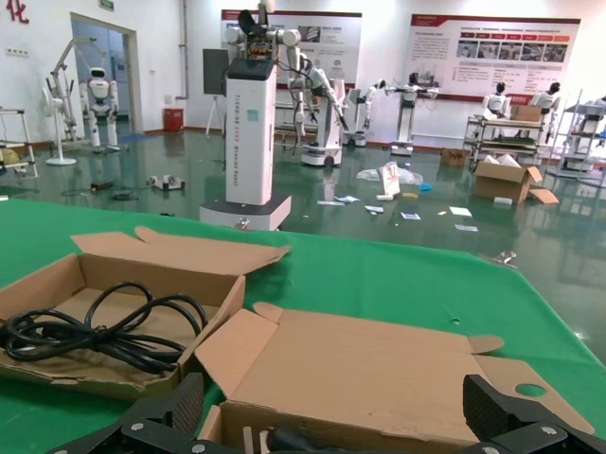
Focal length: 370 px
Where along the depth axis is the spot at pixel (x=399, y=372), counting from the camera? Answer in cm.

Maybe 37.2 cm.

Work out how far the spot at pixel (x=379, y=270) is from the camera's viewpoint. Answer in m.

I'd say 0.649 m.

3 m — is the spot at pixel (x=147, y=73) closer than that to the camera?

No.

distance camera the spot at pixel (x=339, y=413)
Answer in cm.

About 29.0 cm from the camera.

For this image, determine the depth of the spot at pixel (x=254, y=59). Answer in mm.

I'd say 2509 mm.

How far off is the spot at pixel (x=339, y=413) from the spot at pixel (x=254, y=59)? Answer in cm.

Best guess: 260.1 cm.

